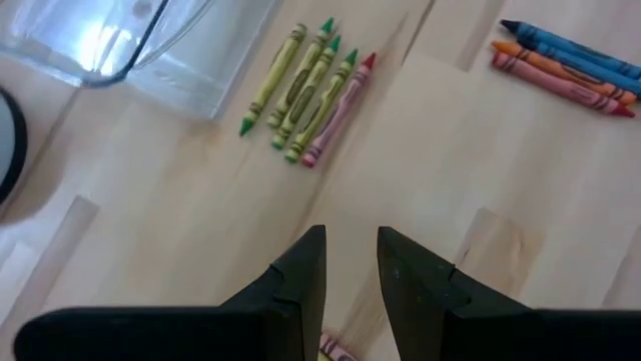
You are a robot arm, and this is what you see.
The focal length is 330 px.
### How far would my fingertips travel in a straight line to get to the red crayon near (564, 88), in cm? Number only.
19.3

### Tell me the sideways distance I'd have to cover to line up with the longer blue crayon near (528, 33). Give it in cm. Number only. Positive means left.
-12.6

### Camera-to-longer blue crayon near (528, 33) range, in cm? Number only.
21.4

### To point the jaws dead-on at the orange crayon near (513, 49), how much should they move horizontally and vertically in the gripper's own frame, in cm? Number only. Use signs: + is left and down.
-11.6, -6.6

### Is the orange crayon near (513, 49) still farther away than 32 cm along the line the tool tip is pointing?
No.

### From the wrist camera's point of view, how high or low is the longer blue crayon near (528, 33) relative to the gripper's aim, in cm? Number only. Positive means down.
-7.6

